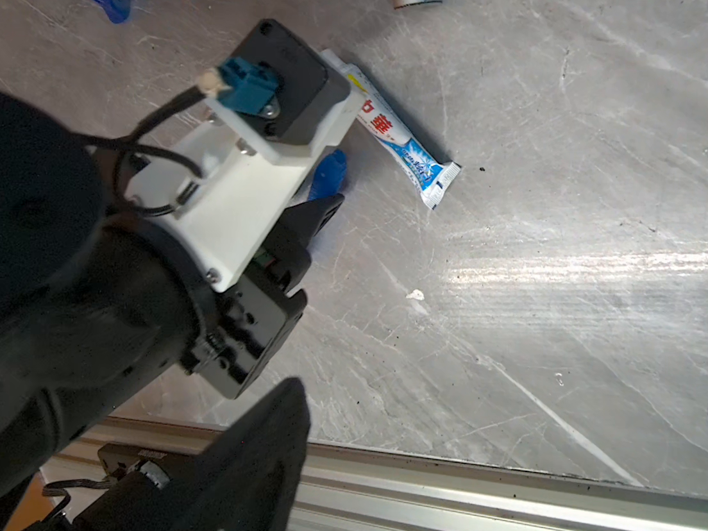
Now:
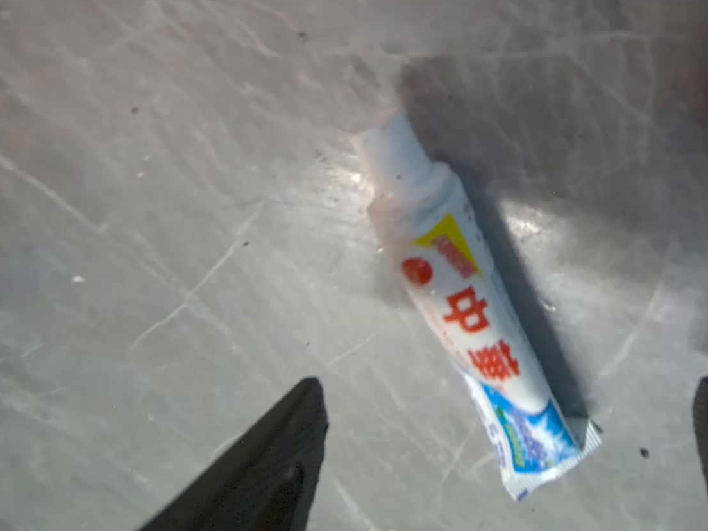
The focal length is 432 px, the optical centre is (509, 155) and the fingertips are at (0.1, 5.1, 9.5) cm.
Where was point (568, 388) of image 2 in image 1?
[436, 148]
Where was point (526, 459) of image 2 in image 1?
[421, 177]
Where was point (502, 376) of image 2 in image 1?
[386, 129]
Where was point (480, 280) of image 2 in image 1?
[367, 94]
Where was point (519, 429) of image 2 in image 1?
[405, 155]
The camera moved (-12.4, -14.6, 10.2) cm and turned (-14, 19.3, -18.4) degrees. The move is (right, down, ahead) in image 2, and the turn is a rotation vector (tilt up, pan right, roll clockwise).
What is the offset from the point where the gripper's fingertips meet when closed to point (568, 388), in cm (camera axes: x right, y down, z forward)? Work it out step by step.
In image 1: (436, 148)
Lens distortion: small
With the camera's turn undone = (436, 148) rotated by (14, -19.3, 18.4) degrees = (292, -21)
Parallax in y = -21 − 388 = -409 px
Pixels from centre = -21 − 155 = -176 px
Depth = (focal length × move down − pixels from centre × move ahead) / parallax = (432 × (-14.6) − (-176) × 10.2) / (-409) = (-6307.2 − (-1795.2)) / (-409) = -4512 / (-409) = 11.0 cm
Right of the camera ≈ 1.5 cm
Down from the camera ≈ 5.5 cm
From the fingertips = (right, down, depth) − fingertips = (1.5, 5.5, 11.0) − (0.1, 5.1, 9.5) = (1.4, 0.4, 1.5) cm
Between the fingers? maybe
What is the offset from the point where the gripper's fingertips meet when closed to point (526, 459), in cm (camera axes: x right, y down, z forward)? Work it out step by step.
In image 1: (421, 177)
Lens distortion: small
With the camera's turn undone = (421, 177) rotated by (14, -19.3, 18.4) degrees = (264, 6)
Parallax in y = 6 − 459 = -453 px
Pixels from centre = 6 − 155 = -149 px
Depth = (focal length × move down − pixels from centre × move ahead) / parallax = (432 × (-14.6) − (-149) × 10.2) / (-453) = (-6307.2 − (-1519.8)) / (-453) = -4787.4 / (-453) = 10.6 cm
Right of the camera ≈ 0.4 cm
Down from the camera ≈ 7.0 cm
From the fingertips = (right, down, depth) − fingertips = (0.4, 7.0, 10.6) − (0.1, 5.1, 9.5) = (0.3, 1.9, 1.1) cm
Between the fingers? no
